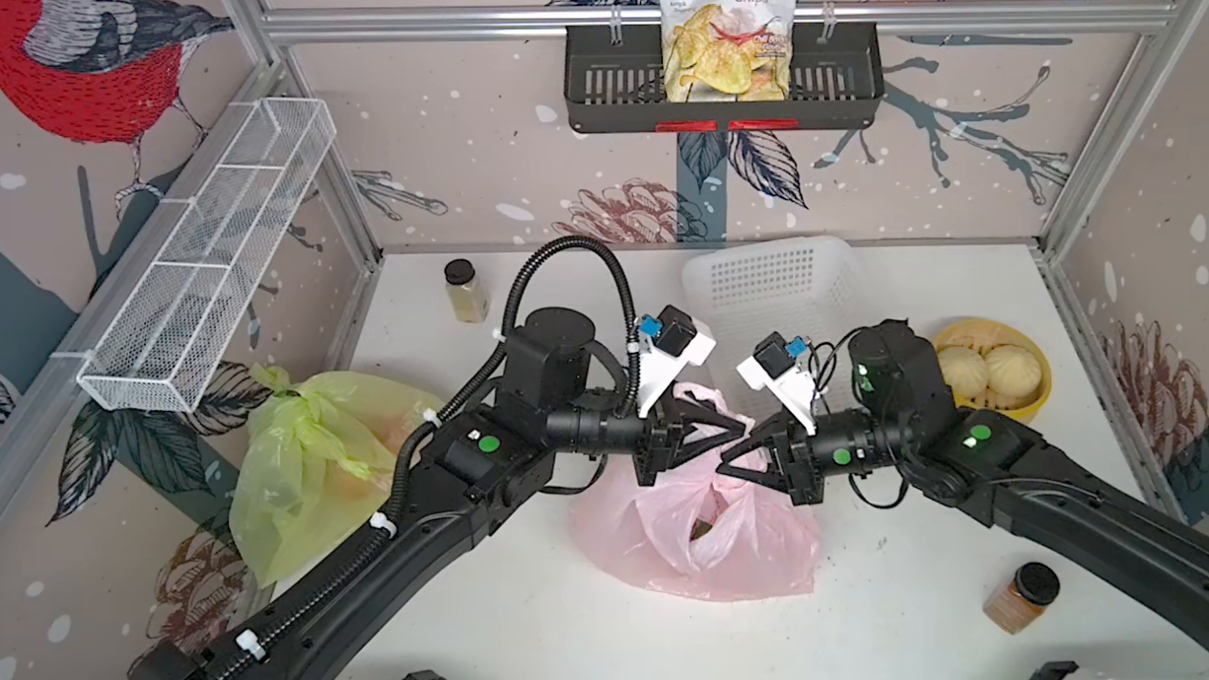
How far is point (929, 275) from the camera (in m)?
1.222
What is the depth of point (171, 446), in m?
0.806
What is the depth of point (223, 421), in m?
0.893
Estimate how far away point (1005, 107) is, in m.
1.107
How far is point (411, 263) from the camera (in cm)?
124.6
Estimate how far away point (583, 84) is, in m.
0.956
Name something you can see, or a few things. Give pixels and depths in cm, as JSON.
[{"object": "green plastic bag", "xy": [318, 463], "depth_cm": 81.7}, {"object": "pale spice jar black lid", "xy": [466, 301], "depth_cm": 109.2}, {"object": "orange spice jar black lid", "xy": [1015, 606], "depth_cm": 78.9}]
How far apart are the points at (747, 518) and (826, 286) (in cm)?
52.5
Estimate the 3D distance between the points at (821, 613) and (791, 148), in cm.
69.8
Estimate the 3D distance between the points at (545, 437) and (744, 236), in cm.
75.7
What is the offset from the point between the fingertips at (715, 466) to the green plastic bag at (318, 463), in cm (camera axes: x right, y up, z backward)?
-44.7, -2.2, -11.5
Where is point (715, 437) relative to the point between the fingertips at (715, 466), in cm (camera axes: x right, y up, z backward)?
-0.2, 3.5, 3.1
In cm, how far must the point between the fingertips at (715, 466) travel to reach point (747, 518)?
5.8
